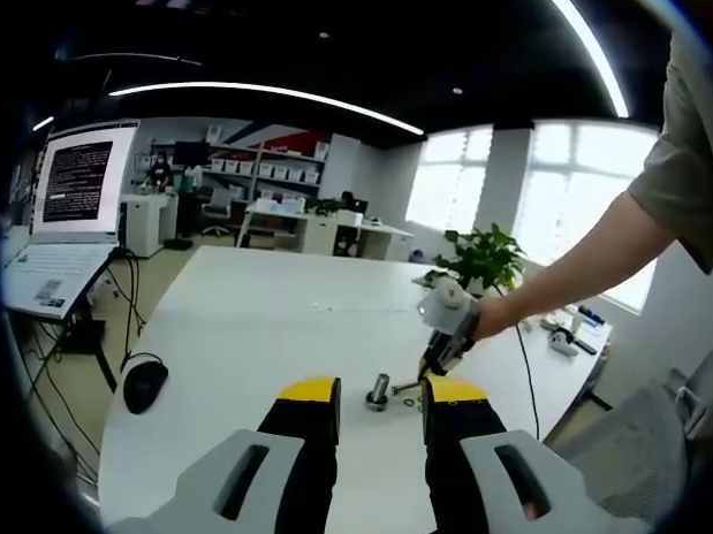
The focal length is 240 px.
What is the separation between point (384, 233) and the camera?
365.6 centimetres

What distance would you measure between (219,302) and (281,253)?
59.8 centimetres

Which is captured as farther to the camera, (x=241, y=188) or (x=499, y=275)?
(x=241, y=188)

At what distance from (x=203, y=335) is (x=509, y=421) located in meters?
0.640

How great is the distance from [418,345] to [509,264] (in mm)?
709

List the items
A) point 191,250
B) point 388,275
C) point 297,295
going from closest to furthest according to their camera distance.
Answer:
1. point 297,295
2. point 388,275
3. point 191,250

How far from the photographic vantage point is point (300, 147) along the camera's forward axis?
17.435 ft

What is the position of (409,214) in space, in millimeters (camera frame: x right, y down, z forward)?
(1017, -1019, 4572)

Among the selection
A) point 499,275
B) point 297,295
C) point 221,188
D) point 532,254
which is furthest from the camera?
point 221,188

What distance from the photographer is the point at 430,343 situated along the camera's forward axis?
0.399 metres

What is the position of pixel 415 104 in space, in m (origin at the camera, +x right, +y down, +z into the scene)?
(0.943, -2.813, 3.422)

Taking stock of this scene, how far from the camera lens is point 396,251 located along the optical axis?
11.724 ft

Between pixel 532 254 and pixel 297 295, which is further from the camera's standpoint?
pixel 532 254

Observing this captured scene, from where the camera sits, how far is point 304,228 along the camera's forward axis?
3305mm

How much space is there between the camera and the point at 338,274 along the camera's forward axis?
1035 mm

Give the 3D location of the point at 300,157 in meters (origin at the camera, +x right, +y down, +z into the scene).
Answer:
(-1.374, -2.588, 5.255)

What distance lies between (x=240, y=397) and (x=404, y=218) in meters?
4.711

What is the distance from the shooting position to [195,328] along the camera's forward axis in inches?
17.30

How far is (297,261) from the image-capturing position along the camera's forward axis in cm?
108.5

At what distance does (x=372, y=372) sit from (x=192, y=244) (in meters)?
4.221

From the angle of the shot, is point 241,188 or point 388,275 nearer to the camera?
point 388,275

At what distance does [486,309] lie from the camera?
1.067 feet

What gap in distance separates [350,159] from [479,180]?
3613 millimetres
